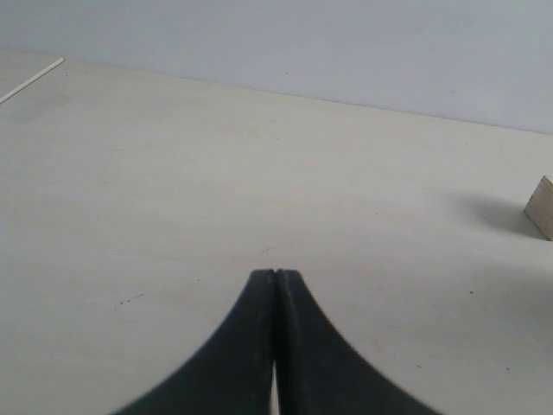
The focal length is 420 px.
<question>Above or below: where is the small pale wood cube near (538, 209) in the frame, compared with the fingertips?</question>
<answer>above</answer>
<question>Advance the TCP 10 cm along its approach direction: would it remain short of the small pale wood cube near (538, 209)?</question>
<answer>yes</answer>
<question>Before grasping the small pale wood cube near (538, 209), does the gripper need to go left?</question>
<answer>no</answer>
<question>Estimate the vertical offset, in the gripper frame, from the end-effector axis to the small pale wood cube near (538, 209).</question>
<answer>down by 11.3 cm</answer>
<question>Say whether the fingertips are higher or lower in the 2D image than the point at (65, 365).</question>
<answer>higher</answer>
